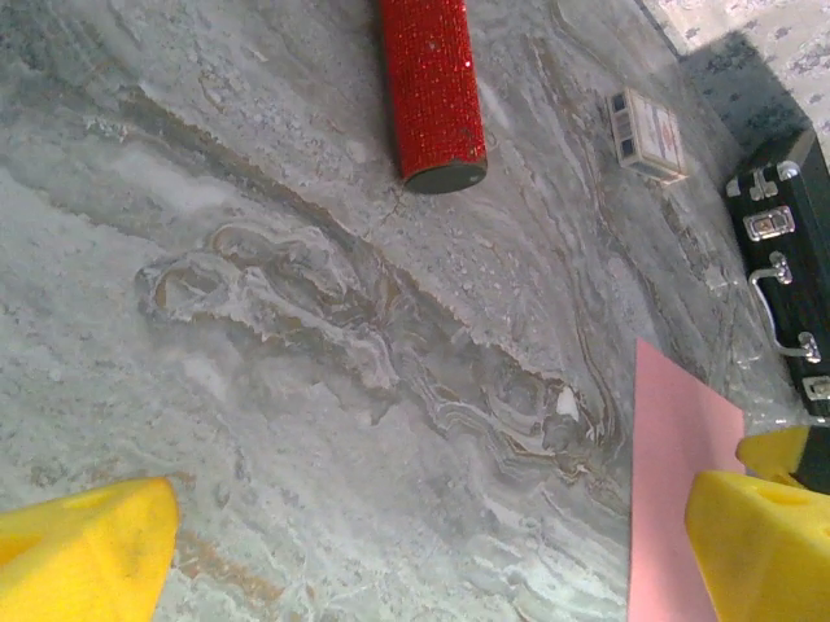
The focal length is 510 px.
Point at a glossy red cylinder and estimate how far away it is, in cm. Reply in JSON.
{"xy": [433, 91], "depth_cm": 21.7}
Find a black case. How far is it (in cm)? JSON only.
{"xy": [780, 193], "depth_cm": 50.0}
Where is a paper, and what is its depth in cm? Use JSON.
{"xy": [687, 428], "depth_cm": 38.7}
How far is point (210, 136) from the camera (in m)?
0.180
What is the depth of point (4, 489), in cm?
12.7
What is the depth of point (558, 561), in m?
0.261
